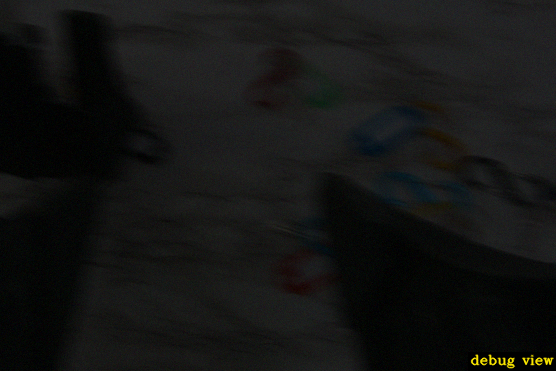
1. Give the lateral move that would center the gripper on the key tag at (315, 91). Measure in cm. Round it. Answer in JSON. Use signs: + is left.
{"left_cm": -7}
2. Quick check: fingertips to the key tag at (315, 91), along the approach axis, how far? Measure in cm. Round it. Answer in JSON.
{"result_cm": 14}
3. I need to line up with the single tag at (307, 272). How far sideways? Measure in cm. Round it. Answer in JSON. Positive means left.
{"left_cm": -6}
